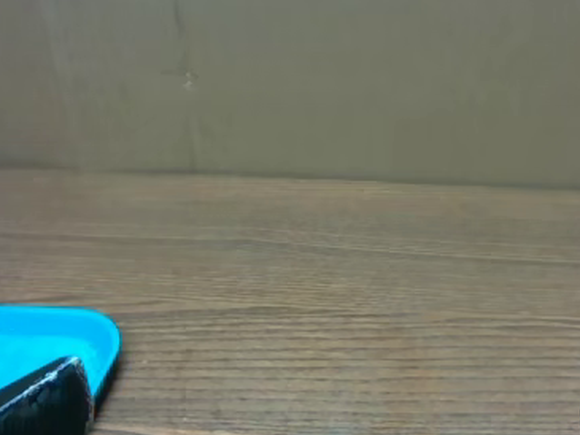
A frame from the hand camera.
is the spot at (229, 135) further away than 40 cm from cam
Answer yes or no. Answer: Yes.
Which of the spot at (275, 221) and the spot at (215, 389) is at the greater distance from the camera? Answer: The spot at (275, 221).
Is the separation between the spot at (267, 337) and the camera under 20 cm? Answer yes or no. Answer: No.
